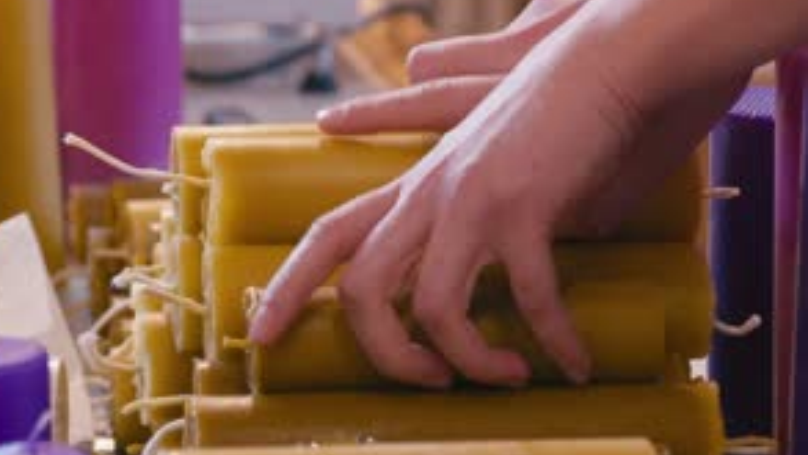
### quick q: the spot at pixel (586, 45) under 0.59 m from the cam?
nope

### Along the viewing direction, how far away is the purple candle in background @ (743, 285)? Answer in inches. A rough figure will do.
approximately 56 in

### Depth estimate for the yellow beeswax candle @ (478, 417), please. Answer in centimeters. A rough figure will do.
approximately 132 cm

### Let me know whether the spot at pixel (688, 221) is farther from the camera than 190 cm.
nope

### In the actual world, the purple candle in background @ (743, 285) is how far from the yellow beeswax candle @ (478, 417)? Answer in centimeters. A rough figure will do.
approximately 17 cm

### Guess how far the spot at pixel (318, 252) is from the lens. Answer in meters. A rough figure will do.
approximately 1.32 m

